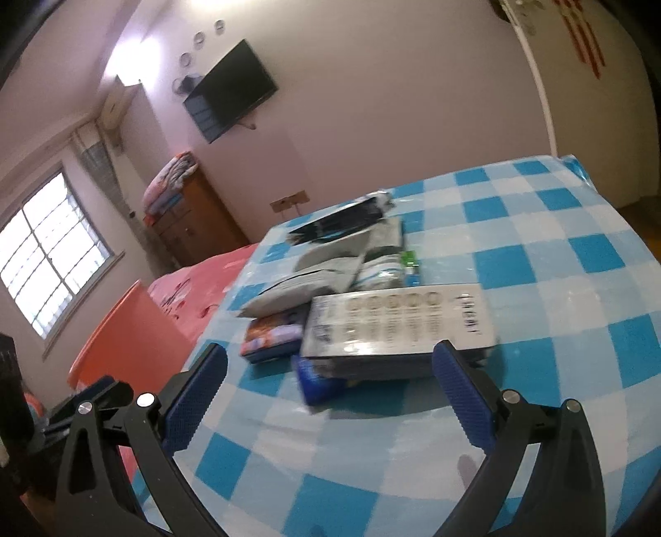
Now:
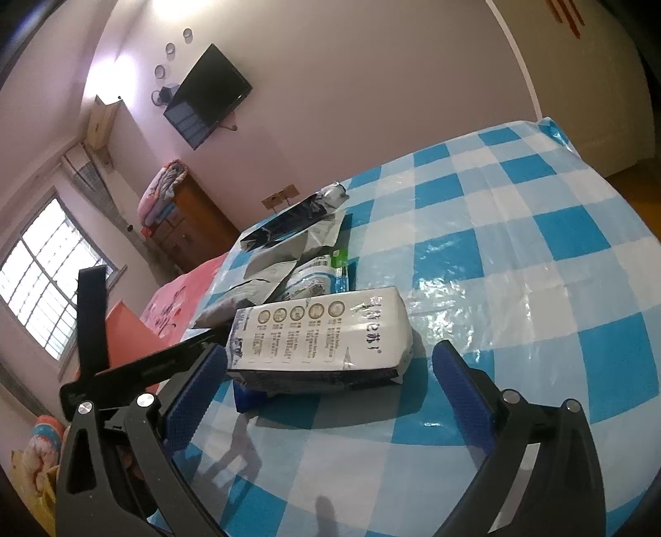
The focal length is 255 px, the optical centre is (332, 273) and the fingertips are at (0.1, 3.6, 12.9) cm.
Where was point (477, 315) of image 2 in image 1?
[535, 311]
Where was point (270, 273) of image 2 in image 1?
[335, 265]
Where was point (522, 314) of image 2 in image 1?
[568, 311]
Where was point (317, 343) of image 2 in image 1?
[420, 328]
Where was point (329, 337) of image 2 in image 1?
[431, 322]
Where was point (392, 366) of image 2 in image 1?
[491, 346]
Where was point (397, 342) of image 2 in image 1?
[491, 327]
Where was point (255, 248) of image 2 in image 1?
[303, 242]
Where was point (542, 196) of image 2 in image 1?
[573, 223]
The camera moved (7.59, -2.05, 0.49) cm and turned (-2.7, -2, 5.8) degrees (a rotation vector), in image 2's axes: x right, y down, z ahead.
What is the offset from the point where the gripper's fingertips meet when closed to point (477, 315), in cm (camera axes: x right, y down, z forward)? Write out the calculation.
In image 1: (535, 311)
Lens distortion: too large to triangulate
Estimated depth ≈ 14.3 cm
Right of the camera ≈ 9.3 cm
Down from the camera ≈ 2.7 cm
From the fingertips = (right, down, depth) − fingertips = (9.3, 2.7, 14.3) − (0.1, 3.6, 12.9) = (9.2, -0.9, 1.4) cm
Is that point where the fingertips would close? no
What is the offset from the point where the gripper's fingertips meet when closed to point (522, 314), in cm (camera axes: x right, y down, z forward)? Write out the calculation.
In image 1: (568, 311)
Lens distortion: too large to triangulate
Estimated depth ≈ 12.3 cm
Right of the camera ≈ 11.7 cm
Down from the camera ≈ 2.5 cm
From the fingertips = (right, down, depth) − fingertips = (11.7, 2.5, 12.3) − (0.1, 3.6, 12.9) = (11.6, -1.1, -0.6) cm
Is that point where the fingertips would close? no
